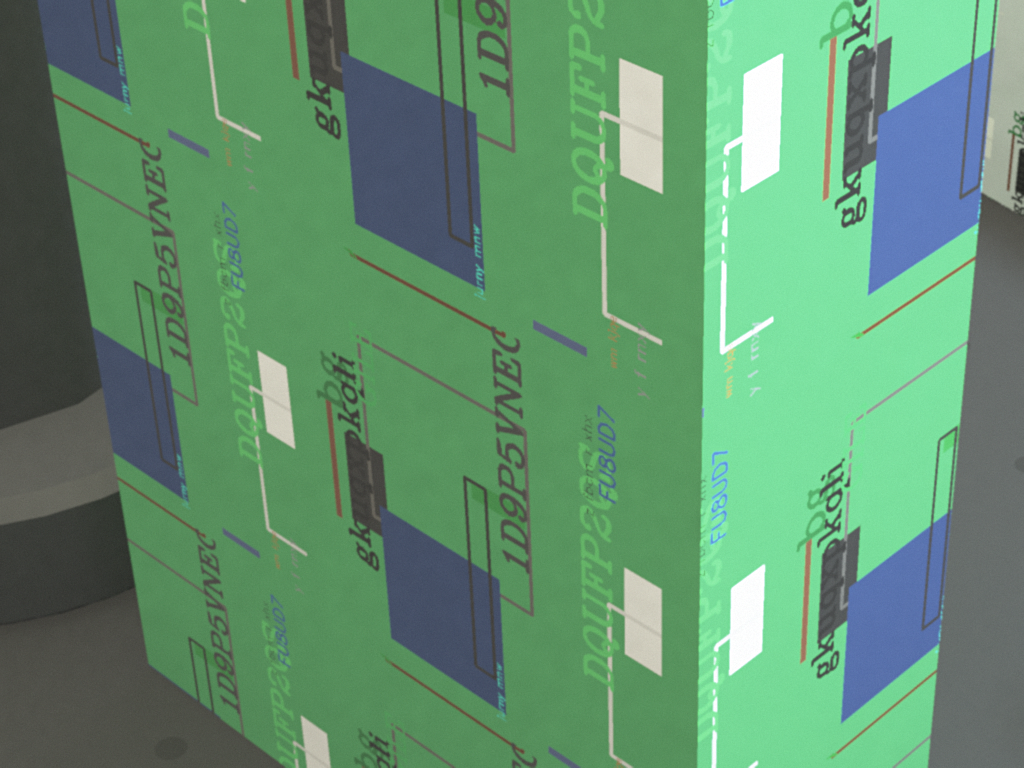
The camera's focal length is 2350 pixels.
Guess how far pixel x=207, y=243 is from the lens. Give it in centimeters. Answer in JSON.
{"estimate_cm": 41.4}
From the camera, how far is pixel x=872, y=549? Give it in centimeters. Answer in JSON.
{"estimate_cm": 39.0}
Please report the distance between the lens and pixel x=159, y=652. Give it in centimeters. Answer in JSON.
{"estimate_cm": 50.5}
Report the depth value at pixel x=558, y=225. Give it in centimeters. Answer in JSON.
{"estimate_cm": 34.0}
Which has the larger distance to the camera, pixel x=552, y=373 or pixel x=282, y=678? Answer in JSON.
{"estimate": "pixel x=282, y=678"}
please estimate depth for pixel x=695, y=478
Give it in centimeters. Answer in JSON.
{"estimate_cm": 34.3}
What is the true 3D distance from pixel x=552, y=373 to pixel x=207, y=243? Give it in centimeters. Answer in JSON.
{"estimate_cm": 8.6}
